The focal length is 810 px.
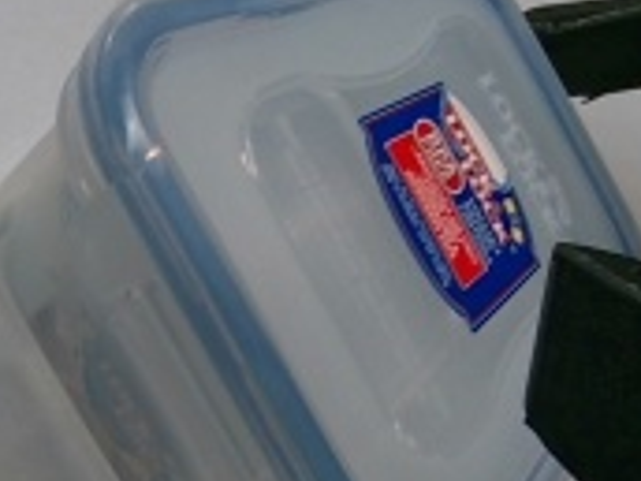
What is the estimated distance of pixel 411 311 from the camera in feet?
0.39

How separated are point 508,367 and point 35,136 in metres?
0.09

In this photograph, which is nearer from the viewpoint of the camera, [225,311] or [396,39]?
[225,311]

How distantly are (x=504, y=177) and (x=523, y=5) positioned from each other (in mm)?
206

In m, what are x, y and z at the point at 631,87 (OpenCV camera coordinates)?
(0.082, -0.040, 0.236)

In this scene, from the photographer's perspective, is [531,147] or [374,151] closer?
[374,151]

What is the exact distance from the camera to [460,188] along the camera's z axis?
0.459 ft

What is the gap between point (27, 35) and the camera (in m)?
0.15

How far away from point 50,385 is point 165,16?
0.206ft

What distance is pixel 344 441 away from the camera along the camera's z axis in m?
0.10

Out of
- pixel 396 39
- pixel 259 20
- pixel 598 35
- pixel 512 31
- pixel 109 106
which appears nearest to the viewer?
pixel 109 106

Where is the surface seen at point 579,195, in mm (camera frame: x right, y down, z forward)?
(51, -8, 174)

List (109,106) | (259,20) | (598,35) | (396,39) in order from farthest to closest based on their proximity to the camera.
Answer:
(598,35) > (396,39) > (259,20) > (109,106)

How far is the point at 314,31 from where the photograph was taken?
128 millimetres

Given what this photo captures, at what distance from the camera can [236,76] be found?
4.34 inches

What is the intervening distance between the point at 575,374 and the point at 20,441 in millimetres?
81

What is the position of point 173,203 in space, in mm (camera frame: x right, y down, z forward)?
(-17, -4, 93)

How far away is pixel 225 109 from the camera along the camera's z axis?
0.11 metres

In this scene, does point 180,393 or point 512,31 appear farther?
point 512,31

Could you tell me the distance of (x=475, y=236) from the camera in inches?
5.41

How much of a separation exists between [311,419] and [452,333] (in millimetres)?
34

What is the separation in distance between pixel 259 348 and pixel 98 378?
0.03 m

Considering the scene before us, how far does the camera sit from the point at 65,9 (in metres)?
0.16
